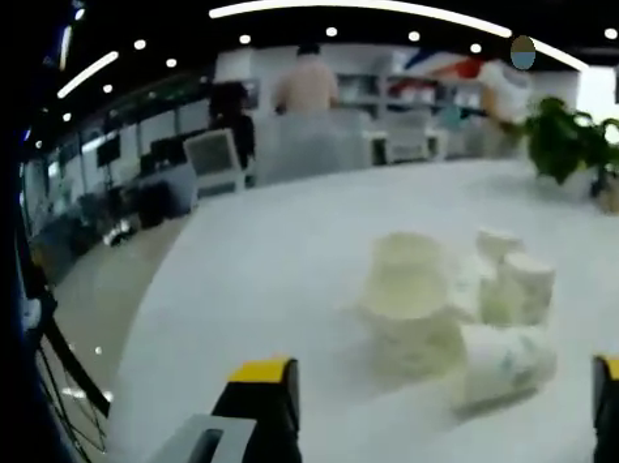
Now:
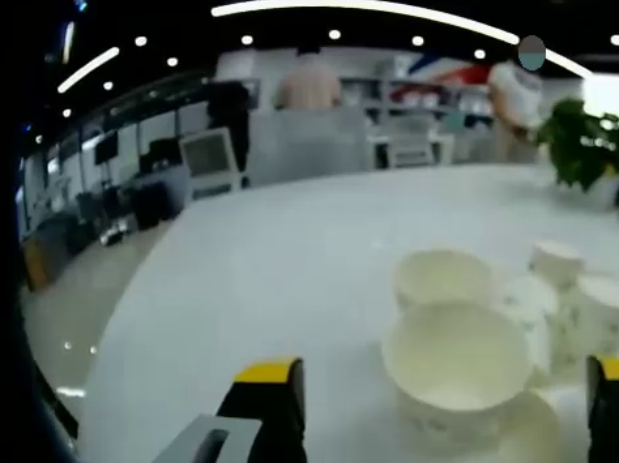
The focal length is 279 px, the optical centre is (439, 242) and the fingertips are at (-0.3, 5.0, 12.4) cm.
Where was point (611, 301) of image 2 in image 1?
[529, 268]
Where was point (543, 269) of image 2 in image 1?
[485, 248]
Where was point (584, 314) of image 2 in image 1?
[508, 279]
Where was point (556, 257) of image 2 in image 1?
[498, 239]
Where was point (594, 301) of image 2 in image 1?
[515, 268]
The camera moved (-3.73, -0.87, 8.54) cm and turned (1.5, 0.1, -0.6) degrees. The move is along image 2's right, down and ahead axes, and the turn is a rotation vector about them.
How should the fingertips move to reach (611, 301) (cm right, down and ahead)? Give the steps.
In image 1: (529, 268)
Lens distortion: too large to triangulate
Depth by eye ≈ 16.7 cm
Right of the camera ≈ 12.2 cm
Down from the camera ≈ 4.2 cm
From the fingertips = (right, down, depth) − fingertips = (12.2, 4.2, 16.7) − (-0.3, 5.0, 12.4) = (12.5, -0.8, 4.3) cm
Between the fingers? no
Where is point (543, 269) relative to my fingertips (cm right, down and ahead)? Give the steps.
In image 1: (485, 248)
Lens distortion: small
With the camera's turn undone = (485, 248) rotated by (-1.5, -0.1, 0.6) degrees = (484, 256)
Parallax in x = 484 − 543 = -59 px
Pixels from centre = 484 − 439 = 45 px
Depth = (focal length × move right − pixels from centre × move ahead) / parallax = (279 × (-3.73) − 45 × 8.54) / (-59) = (-1040.67 − 384.3) / (-59) = -1424.97 / (-59) = 24.2 cm
Right of the camera ≈ 9.5 cm
Down from the camera ≈ 2.5 cm
From the fingertips = (right, down, depth) − fingertips = (9.5, 2.5, 24.2) − (-0.3, 5.0, 12.4) = (9.8, -2.5, 11.8) cm
Between the fingers? no
